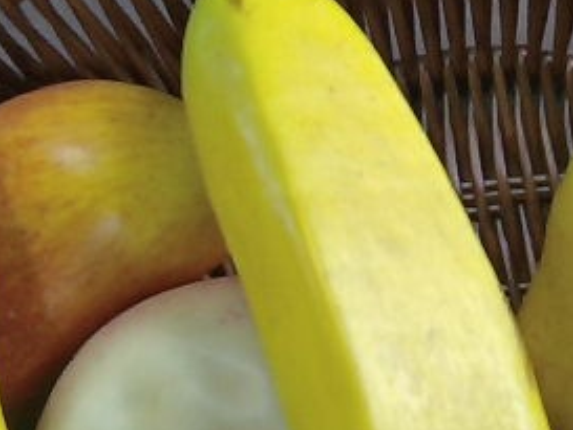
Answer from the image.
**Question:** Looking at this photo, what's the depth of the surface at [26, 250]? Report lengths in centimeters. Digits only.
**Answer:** 18.9

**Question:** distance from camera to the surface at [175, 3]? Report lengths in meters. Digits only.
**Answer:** 0.215

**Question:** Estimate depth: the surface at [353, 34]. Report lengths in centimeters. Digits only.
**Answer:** 14.7

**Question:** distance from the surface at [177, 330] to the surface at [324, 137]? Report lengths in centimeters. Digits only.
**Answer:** 4.9

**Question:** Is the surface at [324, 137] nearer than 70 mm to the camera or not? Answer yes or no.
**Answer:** No.

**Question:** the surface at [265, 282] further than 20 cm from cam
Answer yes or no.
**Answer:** No.

